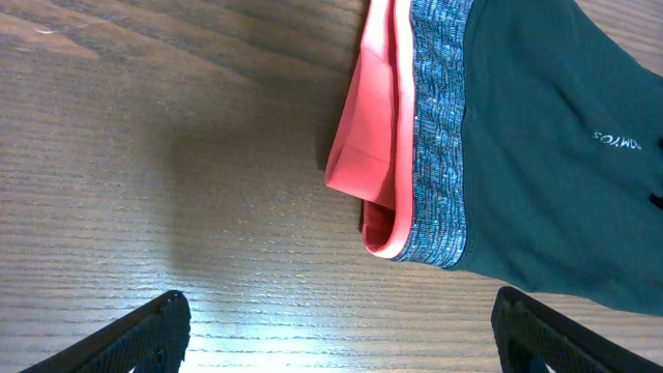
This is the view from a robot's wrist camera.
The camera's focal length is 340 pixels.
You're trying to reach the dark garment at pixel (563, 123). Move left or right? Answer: right
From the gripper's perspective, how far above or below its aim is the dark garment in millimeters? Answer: 10 mm up
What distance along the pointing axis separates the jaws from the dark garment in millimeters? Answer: 156 mm
